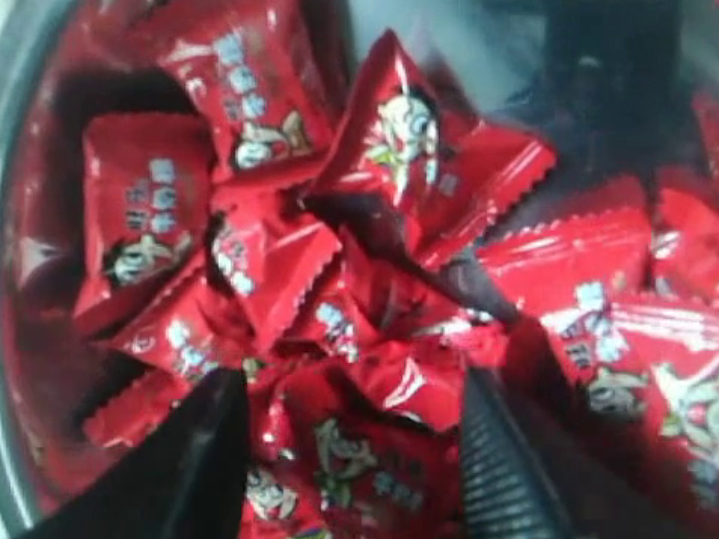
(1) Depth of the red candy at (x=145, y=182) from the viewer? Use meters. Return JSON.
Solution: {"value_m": 0.130}
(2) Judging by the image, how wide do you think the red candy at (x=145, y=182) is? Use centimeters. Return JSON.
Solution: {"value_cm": 2.0}
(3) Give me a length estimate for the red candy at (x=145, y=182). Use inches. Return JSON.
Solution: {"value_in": 1.4}
